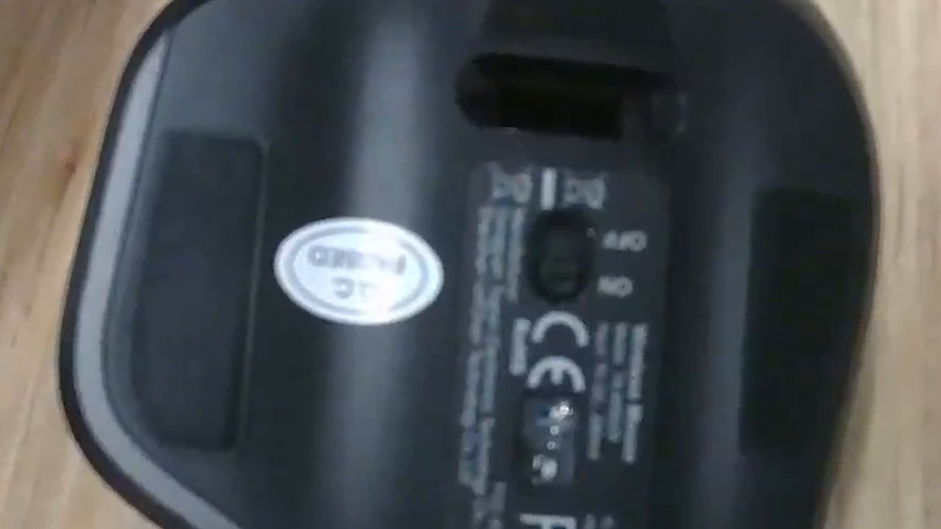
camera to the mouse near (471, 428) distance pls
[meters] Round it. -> 0.10 meters, roughly.
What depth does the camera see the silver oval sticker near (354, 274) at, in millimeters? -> Close to 102 millimeters.
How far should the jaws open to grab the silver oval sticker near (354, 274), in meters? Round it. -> About 0.01 meters across.
